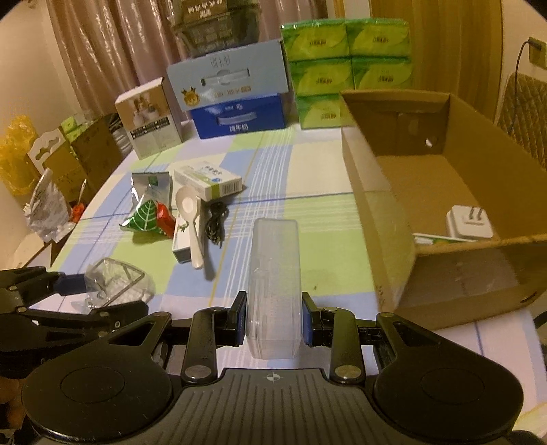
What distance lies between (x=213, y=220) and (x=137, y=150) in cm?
41.8

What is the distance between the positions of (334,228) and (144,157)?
555mm

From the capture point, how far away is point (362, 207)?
0.962 ft

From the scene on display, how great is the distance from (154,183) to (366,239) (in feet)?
1.216

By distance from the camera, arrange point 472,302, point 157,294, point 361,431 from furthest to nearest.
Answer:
point 157,294, point 472,302, point 361,431

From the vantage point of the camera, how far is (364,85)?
44.2 cm

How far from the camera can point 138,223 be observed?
0.372 metres

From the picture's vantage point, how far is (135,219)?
371 mm

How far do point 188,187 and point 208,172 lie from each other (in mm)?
59

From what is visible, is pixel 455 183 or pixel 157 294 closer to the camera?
pixel 157 294

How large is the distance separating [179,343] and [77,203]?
135.9 cm

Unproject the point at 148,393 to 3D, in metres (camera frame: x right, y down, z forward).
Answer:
(-0.028, 0.035, 0.045)

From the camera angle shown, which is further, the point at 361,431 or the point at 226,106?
the point at 226,106

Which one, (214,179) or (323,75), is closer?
(214,179)

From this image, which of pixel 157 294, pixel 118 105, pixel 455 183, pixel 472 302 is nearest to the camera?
pixel 472 302

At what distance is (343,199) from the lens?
0.368 metres

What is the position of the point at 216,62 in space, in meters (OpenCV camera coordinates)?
(-0.121, -0.382, 0.458)

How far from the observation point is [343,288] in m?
0.268

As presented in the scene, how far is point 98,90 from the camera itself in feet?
4.366

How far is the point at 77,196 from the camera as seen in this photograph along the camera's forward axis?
1.031m

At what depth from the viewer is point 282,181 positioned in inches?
16.69

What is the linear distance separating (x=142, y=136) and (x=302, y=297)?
0.644 metres

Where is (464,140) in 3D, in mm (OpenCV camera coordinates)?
(318, -160, 314)
